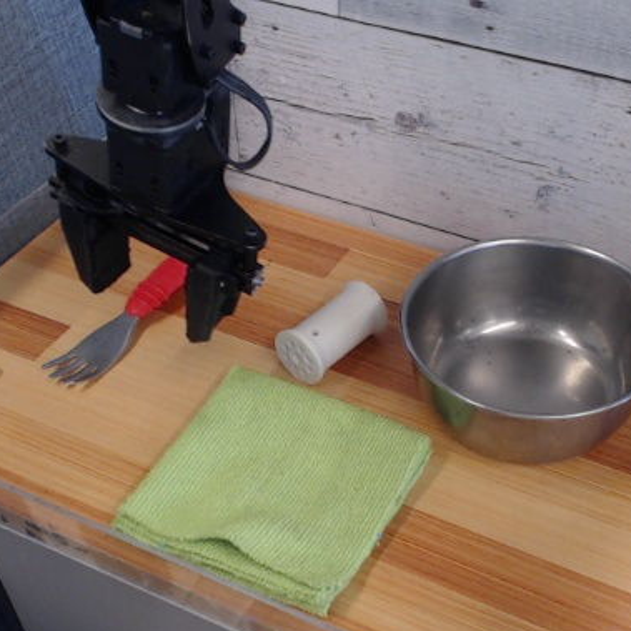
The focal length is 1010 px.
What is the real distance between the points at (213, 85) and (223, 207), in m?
0.055
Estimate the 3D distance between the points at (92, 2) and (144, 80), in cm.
3.0
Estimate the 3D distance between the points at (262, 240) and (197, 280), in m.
0.035
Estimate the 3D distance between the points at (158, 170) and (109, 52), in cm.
4.8
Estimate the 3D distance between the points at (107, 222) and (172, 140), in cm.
7.3
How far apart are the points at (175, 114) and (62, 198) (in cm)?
8.2
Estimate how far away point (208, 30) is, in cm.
35.2
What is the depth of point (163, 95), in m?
0.358
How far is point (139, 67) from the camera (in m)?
0.353
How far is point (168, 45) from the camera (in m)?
0.343
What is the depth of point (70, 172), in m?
0.428
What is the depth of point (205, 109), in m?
0.380
